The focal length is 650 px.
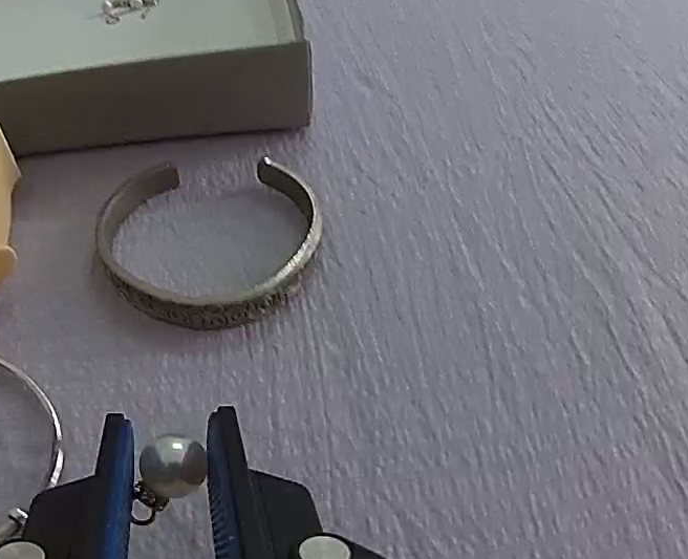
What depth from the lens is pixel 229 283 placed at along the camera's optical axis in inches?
7.10

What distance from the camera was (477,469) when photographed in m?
0.15

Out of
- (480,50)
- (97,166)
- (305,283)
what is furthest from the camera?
(480,50)

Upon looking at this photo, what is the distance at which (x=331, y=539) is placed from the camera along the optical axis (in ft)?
0.27

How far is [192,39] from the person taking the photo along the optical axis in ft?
0.90

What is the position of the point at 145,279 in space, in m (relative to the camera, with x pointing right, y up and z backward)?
(-0.057, 0.000, -0.181)

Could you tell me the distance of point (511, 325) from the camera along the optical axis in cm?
17.6

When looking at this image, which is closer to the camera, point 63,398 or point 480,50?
point 63,398

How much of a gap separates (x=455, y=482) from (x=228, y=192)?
11.7cm

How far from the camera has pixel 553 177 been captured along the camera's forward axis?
8.64 inches

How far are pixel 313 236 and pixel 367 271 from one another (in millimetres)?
19

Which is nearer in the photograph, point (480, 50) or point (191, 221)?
point (191, 221)

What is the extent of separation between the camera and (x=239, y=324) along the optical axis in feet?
0.56

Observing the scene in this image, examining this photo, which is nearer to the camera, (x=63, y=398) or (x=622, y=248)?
(x=63, y=398)

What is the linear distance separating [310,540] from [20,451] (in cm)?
9.4

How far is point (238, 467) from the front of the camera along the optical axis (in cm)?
10.1

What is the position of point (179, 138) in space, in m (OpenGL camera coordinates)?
(-0.058, 0.051, -0.225)

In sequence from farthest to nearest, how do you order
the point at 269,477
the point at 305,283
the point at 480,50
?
the point at 480,50 → the point at 305,283 → the point at 269,477

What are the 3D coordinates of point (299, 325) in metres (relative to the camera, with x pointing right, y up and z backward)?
(-0.012, -0.012, -0.173)

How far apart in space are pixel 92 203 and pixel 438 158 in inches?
4.71

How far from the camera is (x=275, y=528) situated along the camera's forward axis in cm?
8.8
